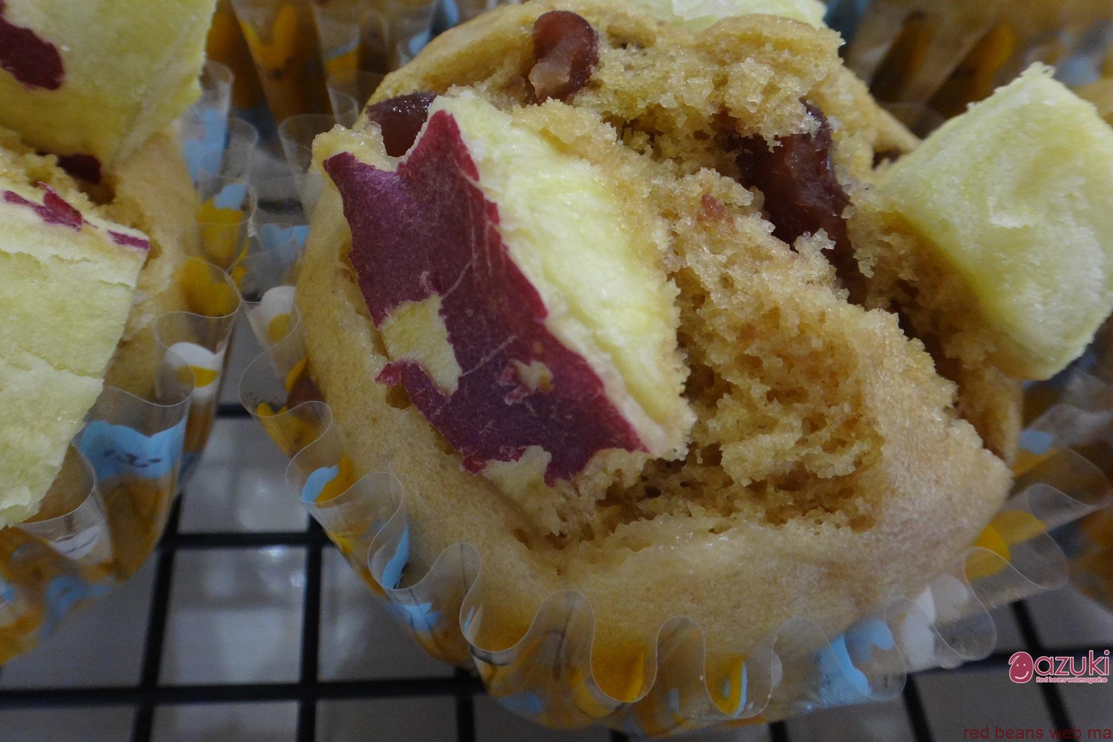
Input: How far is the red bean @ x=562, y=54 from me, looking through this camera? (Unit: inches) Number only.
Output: 4.2
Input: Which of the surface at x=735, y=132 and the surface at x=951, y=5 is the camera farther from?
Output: surface at x=951, y=5
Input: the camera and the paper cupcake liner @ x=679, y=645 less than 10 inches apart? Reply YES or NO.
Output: YES
